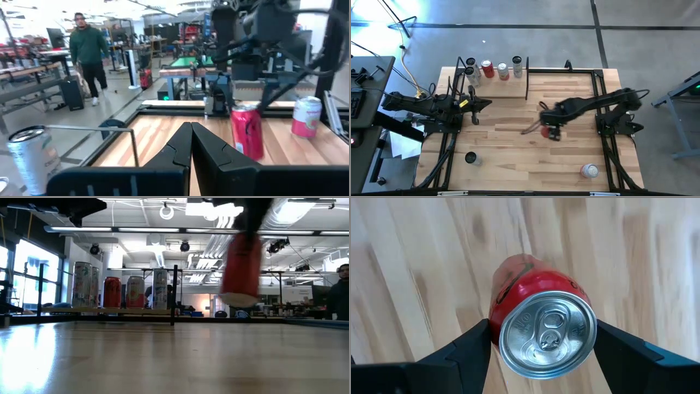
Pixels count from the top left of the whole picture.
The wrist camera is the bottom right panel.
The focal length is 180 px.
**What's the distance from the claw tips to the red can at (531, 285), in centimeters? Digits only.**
3.4

